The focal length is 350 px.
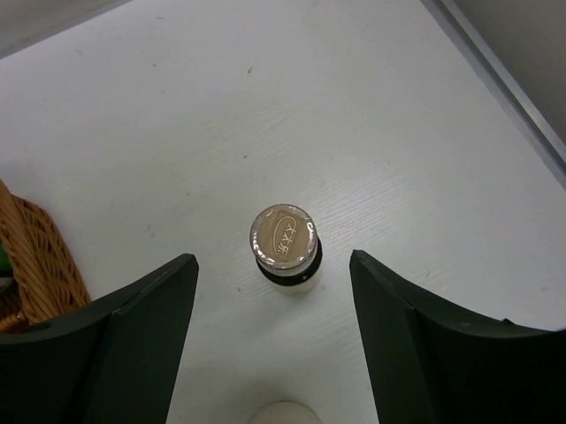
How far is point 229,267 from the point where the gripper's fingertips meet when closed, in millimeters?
152

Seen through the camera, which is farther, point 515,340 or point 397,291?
point 397,291

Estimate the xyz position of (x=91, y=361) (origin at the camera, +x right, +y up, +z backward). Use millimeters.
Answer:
(-38, -29, -68)

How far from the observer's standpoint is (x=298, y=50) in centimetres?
34.2

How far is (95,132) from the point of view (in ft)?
1.08

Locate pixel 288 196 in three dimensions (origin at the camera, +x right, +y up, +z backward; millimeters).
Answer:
(4, 16, -306)

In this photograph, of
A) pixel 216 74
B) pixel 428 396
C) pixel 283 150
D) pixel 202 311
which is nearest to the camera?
pixel 428 396

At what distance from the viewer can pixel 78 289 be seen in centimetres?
28.0

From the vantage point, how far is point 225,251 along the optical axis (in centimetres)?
29.6

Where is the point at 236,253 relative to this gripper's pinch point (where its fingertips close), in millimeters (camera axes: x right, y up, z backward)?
(-36, -14, -146)

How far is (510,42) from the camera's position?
0.35m

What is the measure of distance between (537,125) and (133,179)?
0.38 metres

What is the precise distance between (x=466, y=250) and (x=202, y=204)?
22.8 centimetres

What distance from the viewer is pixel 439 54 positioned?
335 millimetres

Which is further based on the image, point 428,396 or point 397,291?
point 397,291

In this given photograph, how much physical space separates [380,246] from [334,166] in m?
0.08

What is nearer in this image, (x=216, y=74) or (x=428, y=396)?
(x=428, y=396)

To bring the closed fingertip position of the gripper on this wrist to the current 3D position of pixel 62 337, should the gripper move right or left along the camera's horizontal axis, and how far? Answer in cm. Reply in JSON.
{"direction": "left", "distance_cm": 3.5}

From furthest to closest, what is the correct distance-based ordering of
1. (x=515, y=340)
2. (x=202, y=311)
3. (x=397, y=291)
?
(x=202, y=311) → (x=397, y=291) → (x=515, y=340)

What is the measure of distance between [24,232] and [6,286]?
2.38 inches

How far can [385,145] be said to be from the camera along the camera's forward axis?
0.31 m

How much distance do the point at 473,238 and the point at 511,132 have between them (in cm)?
10.8

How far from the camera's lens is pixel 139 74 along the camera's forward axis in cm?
34.3

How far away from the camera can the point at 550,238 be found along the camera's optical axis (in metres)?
0.29

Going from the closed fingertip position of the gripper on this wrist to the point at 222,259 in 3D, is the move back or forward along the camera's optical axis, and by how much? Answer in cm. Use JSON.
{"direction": "forward", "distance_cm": 14.5}

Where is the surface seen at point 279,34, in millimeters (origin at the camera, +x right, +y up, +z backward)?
(-5, 182, -348)

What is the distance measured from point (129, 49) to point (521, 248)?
411mm
